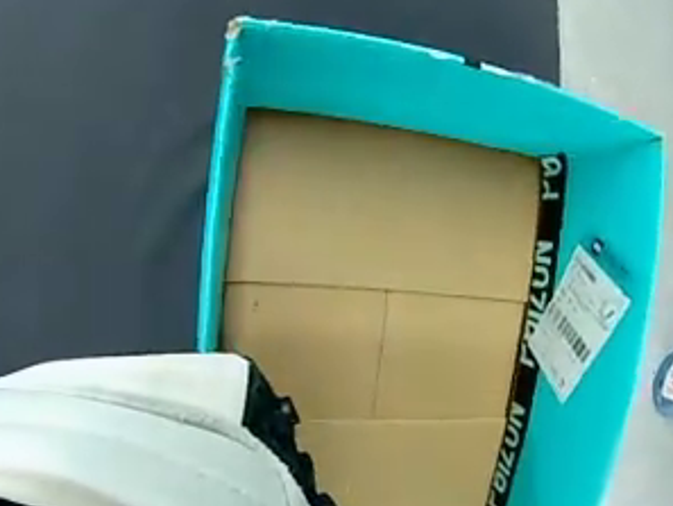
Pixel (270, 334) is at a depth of 37 centimeters.
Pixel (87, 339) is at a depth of 34 centimeters.
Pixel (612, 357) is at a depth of 30 centimeters.
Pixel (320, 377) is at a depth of 38 centimeters.
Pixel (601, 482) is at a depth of 28 centimeters.
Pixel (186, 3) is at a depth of 35 centimeters.
